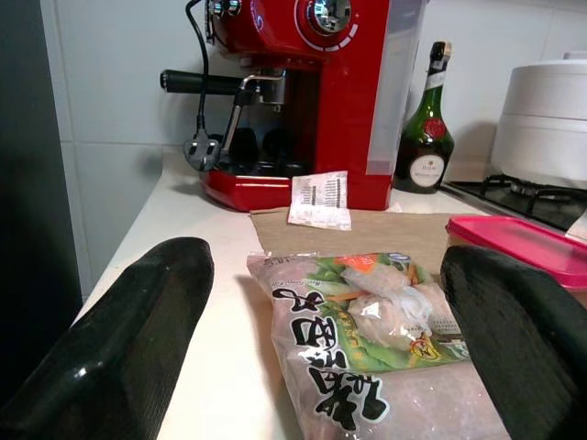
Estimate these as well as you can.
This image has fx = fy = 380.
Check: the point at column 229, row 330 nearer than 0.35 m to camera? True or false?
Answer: true
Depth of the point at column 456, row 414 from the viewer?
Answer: 14.8 cm
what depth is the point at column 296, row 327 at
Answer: 18.8 cm
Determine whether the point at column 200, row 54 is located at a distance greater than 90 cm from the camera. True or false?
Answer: false
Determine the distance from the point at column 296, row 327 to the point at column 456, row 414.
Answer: 7.8 cm
